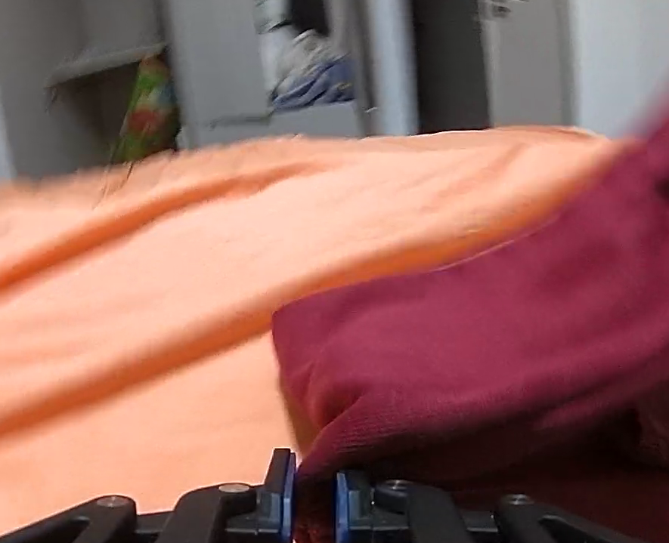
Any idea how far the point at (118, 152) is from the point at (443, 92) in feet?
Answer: Approx. 7.2 ft.
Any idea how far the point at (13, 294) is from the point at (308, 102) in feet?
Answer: Approx. 8.5 ft.
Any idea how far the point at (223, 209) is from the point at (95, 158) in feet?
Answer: Approx. 10.5 ft.
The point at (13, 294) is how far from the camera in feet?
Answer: Approx. 1.3 ft.
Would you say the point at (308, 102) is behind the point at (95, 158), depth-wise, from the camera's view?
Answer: No.
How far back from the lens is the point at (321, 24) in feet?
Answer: Approx. 9.0 ft.
